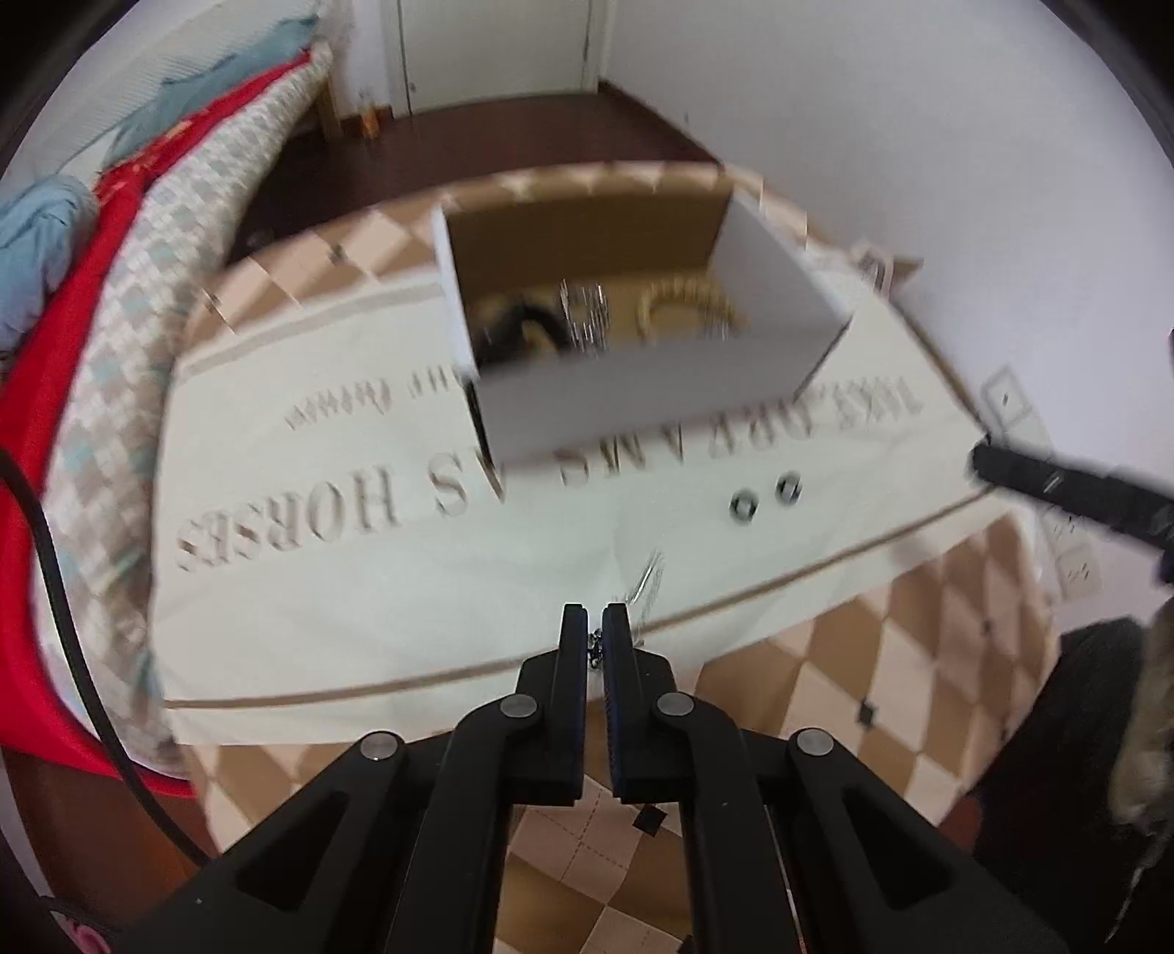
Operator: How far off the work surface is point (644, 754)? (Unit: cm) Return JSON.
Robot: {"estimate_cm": 11.2}
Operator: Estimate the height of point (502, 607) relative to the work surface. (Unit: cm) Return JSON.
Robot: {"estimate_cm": 0.0}
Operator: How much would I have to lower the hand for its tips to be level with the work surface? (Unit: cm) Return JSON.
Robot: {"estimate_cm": 6.0}
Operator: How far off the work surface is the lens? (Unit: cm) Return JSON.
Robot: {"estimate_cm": 19.3}
